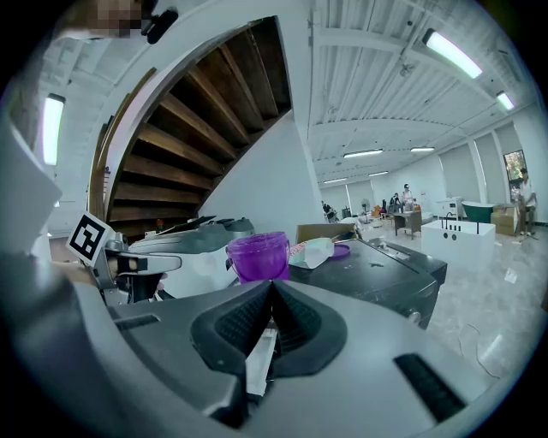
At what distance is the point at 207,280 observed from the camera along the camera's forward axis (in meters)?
0.50

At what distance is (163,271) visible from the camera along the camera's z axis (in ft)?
0.54

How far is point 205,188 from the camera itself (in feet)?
5.45

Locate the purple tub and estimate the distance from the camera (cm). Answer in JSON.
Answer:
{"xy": [258, 256], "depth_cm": 27.9}

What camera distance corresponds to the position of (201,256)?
1.648 feet

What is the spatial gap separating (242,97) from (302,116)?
3.124ft

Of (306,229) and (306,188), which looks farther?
(306,188)

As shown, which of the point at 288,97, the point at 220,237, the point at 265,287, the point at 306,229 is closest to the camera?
the point at 265,287

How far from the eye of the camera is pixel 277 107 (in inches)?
59.44

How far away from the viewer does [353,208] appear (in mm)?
3942

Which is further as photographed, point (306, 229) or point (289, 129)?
point (289, 129)

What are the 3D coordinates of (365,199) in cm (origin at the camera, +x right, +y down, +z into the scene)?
(307.4, -55.8, 384.2)

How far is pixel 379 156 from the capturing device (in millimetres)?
3349

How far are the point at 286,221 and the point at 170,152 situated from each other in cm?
145.8

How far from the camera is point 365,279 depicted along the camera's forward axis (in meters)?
0.29

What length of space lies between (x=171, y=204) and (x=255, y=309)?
195.6cm

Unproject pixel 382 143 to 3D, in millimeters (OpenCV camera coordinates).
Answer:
(3066, -2077, 2749)

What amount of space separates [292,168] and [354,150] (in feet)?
9.62
